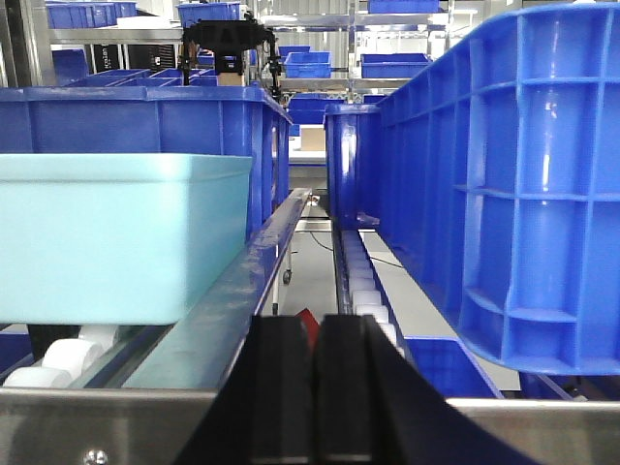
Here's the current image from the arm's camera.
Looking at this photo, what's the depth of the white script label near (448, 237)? not in view
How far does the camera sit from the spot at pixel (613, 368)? roughly 9.0 inches
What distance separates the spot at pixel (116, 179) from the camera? roughly 10.7 inches
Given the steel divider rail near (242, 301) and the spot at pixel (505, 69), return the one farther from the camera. the steel divider rail near (242, 301)
